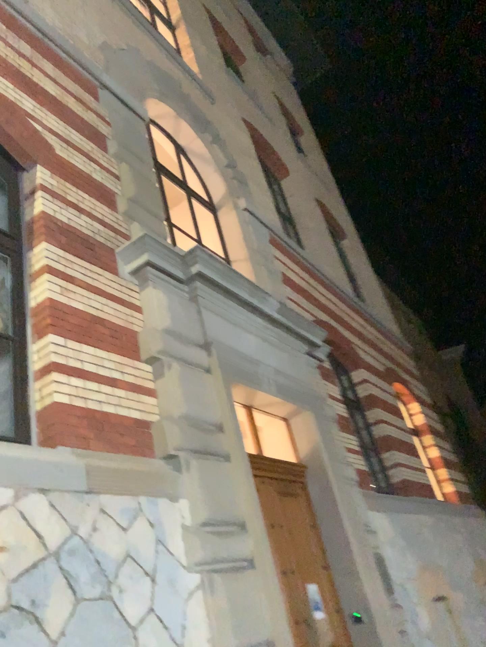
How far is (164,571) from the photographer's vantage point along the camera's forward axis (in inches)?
126

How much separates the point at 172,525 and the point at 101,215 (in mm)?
2694

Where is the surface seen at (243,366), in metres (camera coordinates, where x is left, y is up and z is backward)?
(-0.01, -0.45, -4.89)

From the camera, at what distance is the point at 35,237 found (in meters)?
4.14

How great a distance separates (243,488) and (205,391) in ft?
2.66

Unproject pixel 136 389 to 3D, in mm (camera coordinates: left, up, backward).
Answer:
(773, -533, -3953)

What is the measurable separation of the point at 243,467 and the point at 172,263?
1.89m

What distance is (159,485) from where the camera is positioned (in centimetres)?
353

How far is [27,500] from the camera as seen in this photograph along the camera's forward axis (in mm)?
2678

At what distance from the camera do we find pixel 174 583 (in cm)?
320

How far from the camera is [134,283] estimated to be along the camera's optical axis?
179 inches

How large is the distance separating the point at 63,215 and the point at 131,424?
1.82 meters

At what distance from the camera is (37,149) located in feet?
14.6

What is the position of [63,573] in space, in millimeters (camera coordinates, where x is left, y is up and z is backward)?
(875, -1261, -2635)

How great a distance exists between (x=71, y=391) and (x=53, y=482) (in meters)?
0.74

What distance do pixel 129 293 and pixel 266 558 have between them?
230cm

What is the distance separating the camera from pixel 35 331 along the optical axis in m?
3.74

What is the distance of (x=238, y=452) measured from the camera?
171 inches
